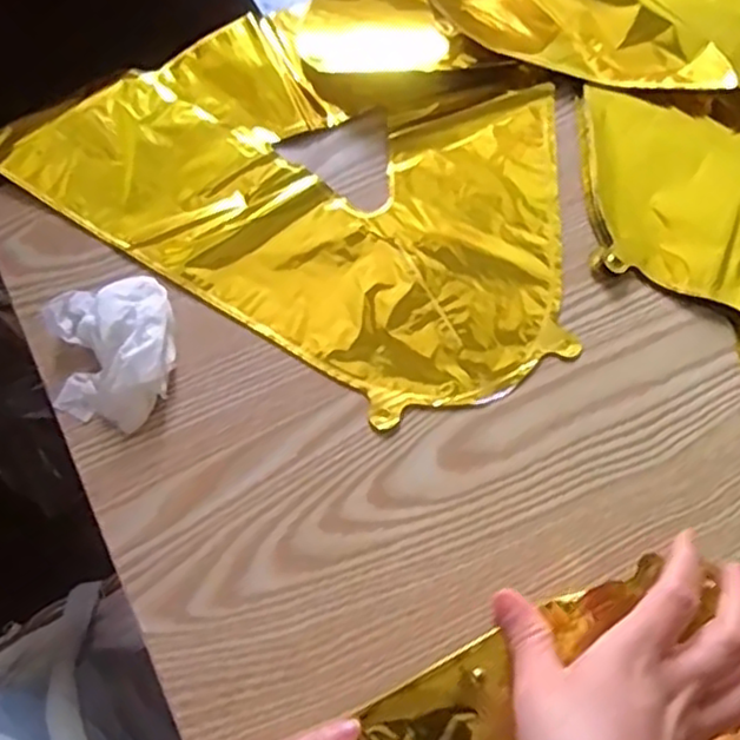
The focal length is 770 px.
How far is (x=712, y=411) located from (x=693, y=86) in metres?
0.21

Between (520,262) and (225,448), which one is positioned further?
(520,262)

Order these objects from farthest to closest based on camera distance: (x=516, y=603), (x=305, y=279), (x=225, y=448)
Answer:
(x=305, y=279)
(x=225, y=448)
(x=516, y=603)

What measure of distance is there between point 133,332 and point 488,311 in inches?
7.41

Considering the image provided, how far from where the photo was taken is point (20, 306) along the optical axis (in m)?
0.41

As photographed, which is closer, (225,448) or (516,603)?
(516,603)

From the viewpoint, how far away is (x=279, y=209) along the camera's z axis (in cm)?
44.4

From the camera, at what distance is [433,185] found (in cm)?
45.7

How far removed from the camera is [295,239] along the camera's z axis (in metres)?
0.43

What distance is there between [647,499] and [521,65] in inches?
11.12

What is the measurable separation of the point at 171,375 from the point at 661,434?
0.26 m

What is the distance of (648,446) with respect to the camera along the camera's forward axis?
399 millimetres

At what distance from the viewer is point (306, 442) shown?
0.39 m

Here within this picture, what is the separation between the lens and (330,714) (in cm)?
34.3

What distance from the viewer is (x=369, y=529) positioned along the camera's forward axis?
1.232 ft

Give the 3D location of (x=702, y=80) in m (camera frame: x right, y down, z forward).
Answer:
(0.208, -0.180, 0.480)

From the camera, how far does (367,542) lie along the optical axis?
1.225 ft

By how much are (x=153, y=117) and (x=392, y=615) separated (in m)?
0.32

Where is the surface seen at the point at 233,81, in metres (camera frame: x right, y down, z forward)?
(-0.085, -0.181, 0.483)

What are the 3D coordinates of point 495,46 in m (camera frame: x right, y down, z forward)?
(0.080, -0.206, 0.491)

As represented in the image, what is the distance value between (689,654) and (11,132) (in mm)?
453

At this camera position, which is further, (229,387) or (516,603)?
(229,387)

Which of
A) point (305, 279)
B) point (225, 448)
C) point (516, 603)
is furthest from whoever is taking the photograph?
point (305, 279)
